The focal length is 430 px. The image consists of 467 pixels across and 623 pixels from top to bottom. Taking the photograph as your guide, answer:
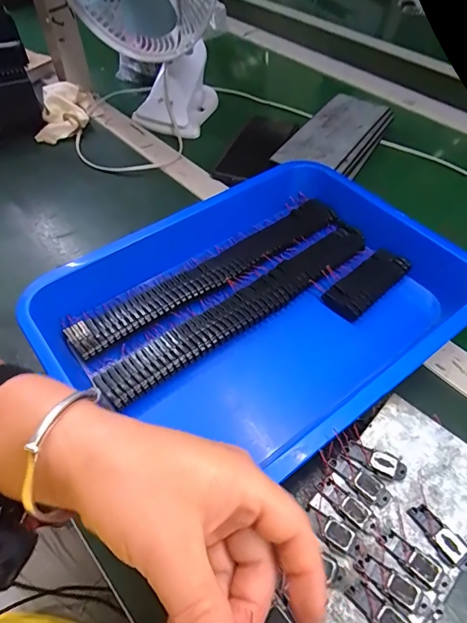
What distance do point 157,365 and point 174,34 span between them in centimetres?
40.7

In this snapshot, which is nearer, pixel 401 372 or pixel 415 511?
pixel 415 511

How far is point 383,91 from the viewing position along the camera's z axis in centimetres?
71.8

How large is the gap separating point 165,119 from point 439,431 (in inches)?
21.40

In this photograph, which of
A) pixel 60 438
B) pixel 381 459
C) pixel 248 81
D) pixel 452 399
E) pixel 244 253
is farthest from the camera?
pixel 248 81

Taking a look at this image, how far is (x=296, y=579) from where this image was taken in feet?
0.608

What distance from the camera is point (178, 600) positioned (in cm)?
16.0

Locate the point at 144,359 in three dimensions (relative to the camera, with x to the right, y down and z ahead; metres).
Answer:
(-0.076, 0.041, 0.363)

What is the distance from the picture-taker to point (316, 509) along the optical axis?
25.9 cm

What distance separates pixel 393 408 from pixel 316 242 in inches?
8.57

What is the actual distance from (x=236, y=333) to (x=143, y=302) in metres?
0.095

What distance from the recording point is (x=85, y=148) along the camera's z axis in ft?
1.942

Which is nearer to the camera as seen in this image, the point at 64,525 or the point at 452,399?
the point at 452,399

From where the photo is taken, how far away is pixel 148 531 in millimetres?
166

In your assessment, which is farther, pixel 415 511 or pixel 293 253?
pixel 293 253

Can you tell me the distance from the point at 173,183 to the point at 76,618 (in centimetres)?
47.4

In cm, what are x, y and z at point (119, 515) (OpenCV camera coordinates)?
(-4.5, 8.1, 16.8)

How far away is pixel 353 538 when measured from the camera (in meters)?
0.247

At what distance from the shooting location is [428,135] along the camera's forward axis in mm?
619

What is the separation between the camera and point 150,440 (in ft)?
0.628

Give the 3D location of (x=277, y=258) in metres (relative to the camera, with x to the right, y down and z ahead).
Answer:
(0.046, -0.055, 0.445)

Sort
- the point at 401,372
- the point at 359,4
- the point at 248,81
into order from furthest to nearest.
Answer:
the point at 359,4, the point at 248,81, the point at 401,372

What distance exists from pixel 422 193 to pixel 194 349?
37.2cm
